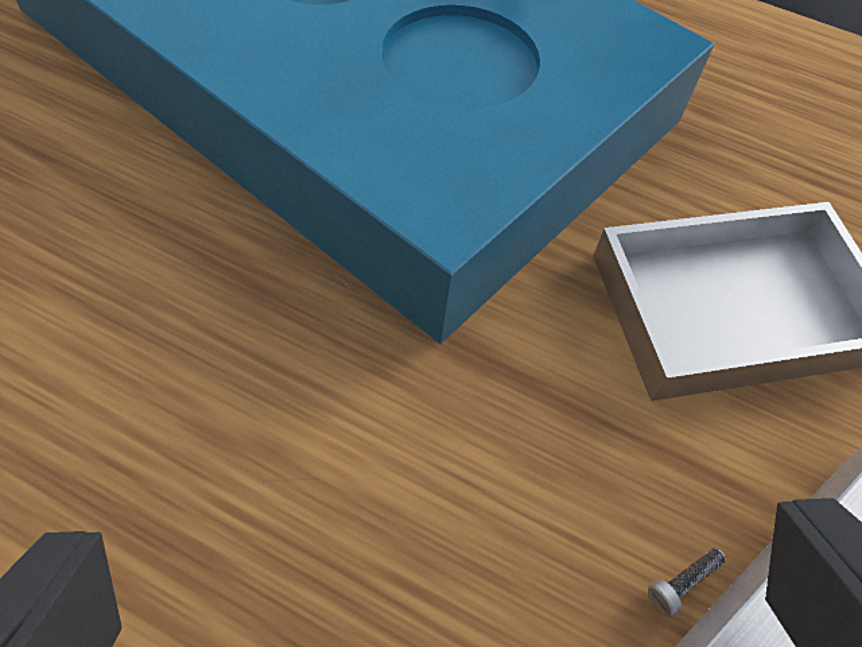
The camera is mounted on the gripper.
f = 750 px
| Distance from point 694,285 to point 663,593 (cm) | 9.0 cm |
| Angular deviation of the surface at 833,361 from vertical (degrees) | 0° |
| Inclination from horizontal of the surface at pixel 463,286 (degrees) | 90° |
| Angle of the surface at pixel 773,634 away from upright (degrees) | 90° |
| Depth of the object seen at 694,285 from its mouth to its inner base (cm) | 1.0 cm |
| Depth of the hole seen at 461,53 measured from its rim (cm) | 0.4 cm |
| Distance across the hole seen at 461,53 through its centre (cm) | 4.6 cm |
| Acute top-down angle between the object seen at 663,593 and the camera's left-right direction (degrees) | 34° |
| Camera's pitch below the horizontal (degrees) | 57° |
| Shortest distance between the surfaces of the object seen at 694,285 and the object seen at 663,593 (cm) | 3.9 cm |
